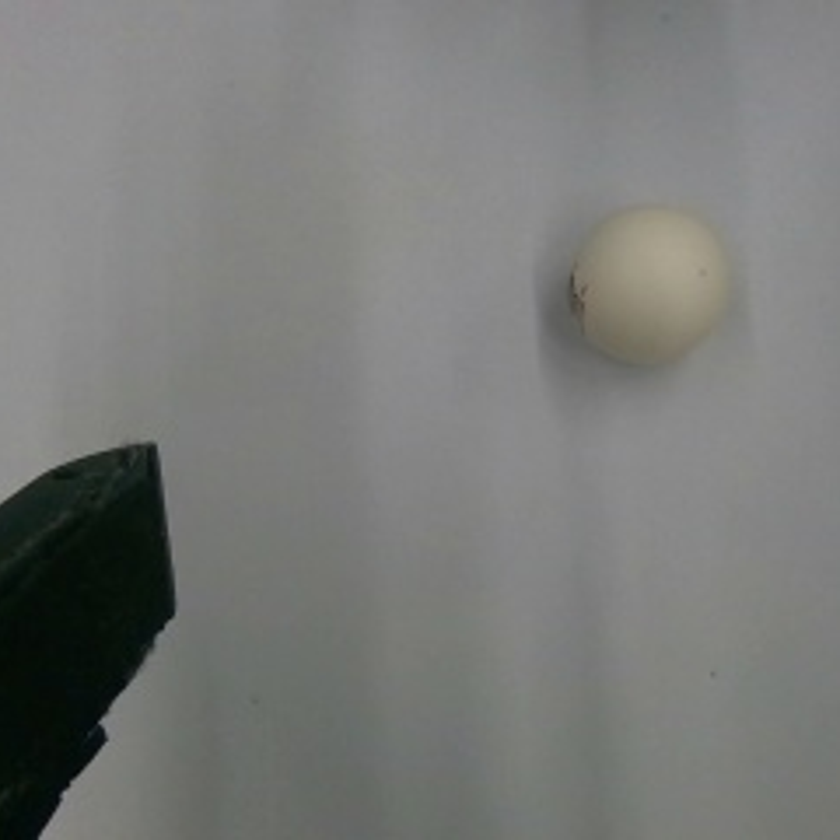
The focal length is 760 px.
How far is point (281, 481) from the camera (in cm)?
22.7
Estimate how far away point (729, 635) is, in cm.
20.3
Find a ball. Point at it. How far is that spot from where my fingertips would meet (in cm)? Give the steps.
Where the fingertips would meet: at (537, 470), depth: about 11.4 cm
Ball: at (649, 285), depth: about 18.1 cm
Forward = object depth - fingertip depth = 18.1 - 11.4 = 6.7 cm
Right of the fingertips: about 3.2 cm
Down from the fingertips: about -4.0 cm
Straight-line distance = sqrt(forward^2 + right^2 + down^2) = sqrt(6.7^2 + 3.2^2 + (-4.0)^2) = 8.4 cm
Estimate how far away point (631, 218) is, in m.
0.19
